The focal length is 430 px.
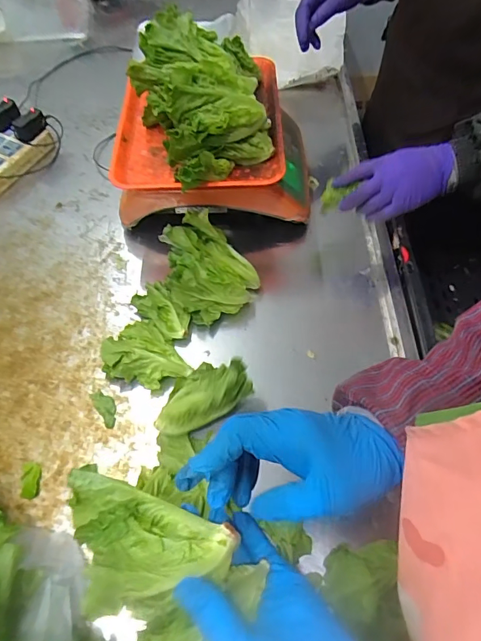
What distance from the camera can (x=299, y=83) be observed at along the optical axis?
2.661 ft

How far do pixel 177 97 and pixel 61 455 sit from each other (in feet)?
1.465

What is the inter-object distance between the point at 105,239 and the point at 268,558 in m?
0.519

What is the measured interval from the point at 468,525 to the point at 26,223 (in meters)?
0.710

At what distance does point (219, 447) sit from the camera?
29.9 centimetres

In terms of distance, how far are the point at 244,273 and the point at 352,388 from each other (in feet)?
0.976

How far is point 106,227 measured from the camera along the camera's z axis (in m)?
0.697

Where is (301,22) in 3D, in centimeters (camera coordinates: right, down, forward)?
(9.2, -44.8, 65.6)

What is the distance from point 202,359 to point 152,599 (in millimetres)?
331

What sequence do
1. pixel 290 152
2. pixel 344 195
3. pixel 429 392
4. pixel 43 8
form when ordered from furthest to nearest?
pixel 43 8, pixel 290 152, pixel 344 195, pixel 429 392

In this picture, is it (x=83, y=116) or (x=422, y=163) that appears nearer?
(x=422, y=163)

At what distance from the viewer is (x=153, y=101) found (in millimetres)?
604

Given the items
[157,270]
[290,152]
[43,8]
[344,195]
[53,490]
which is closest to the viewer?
[53,490]

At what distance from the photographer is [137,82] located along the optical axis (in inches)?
23.35

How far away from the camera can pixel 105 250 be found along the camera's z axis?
66.8 centimetres

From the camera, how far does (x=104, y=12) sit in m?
1.070

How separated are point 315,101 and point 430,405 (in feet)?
2.396

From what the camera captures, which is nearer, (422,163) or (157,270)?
(422,163)

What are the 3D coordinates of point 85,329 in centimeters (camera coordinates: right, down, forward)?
(-21.2, 1.3, 59.8)

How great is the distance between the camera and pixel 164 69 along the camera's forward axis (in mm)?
587

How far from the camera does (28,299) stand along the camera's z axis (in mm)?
626

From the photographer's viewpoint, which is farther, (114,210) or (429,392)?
(114,210)

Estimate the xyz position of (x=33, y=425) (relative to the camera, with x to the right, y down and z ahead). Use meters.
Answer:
(-0.252, 0.127, 0.530)
